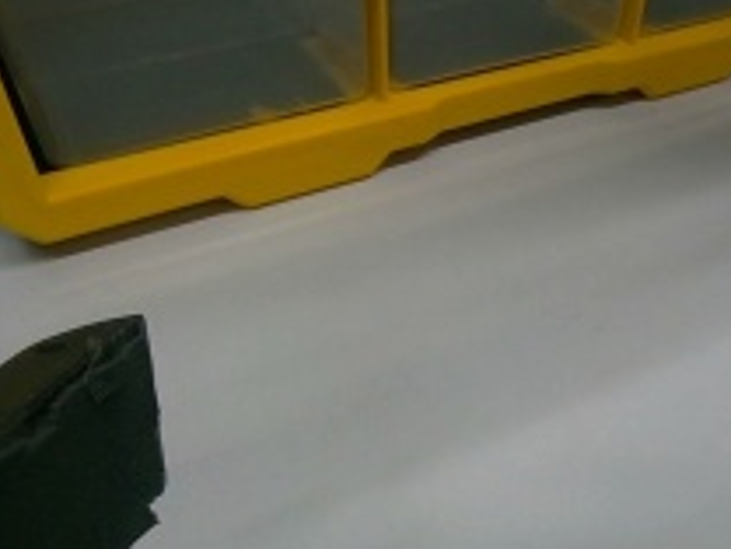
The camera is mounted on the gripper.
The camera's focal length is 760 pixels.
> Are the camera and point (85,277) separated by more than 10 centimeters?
yes
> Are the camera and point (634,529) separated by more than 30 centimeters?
no
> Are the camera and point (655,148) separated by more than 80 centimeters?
no
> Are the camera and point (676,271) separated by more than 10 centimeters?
yes
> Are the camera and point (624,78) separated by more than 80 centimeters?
no
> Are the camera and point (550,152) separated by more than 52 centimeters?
no
